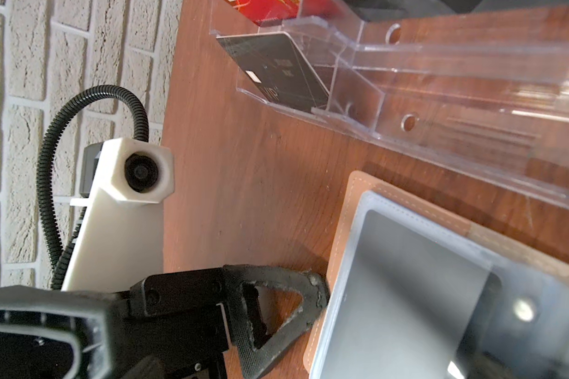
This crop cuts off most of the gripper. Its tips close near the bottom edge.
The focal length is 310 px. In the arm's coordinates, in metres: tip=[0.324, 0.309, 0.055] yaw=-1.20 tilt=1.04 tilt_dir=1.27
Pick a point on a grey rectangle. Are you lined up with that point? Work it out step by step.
Grey rectangle: at (399, 308)
Going straight down, the gripper lands at: (393, 342)
Offset right in the picture ≈ 0.002 m
Offset up in the picture ≈ 0.012 m
Picture right, in the arm's axes = (cos(yaw), sin(yaw)) = (cos(-1.20), sin(-1.20)) = (0.362, -0.932)
Picture up, in the arm's axes = (-sin(yaw), cos(yaw)) = (0.932, 0.362)
Move = offset right × picture right + offset up × picture up = 0.002 × (0.362, -0.932) + 0.012 × (0.932, 0.362) = (0.012, 0.002) m
Goal = tip + move = (0.324, 0.309) + (0.012, 0.002) = (0.336, 0.311) m
Distance to move = √(0.012² + 0.002²) = 0.012 m
Lined up (within 0.02 m)? 0.012 < 0.02, so yes
